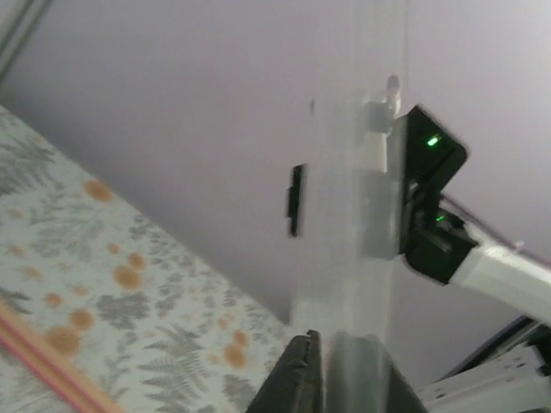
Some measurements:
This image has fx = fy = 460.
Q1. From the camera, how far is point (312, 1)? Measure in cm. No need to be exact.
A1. ~70 centimeters

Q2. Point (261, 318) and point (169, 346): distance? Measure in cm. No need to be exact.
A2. ~21 centimeters

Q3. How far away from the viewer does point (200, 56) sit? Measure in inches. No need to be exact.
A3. ~30 inches

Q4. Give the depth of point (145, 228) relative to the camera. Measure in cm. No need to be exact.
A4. ~79 centimeters

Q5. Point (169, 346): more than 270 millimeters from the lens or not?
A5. Yep

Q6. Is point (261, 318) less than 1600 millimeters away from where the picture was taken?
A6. Yep

